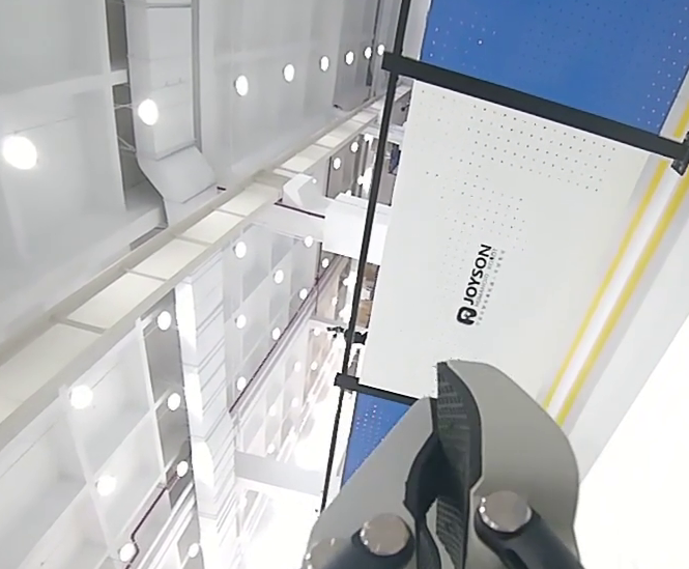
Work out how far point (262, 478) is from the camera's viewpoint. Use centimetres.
450.4 cm
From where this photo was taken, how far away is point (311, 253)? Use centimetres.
518.0 cm
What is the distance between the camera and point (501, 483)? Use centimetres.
8.7 cm
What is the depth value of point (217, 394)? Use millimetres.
4048 mm
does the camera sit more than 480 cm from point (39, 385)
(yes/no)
no
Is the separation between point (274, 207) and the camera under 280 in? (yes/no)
yes
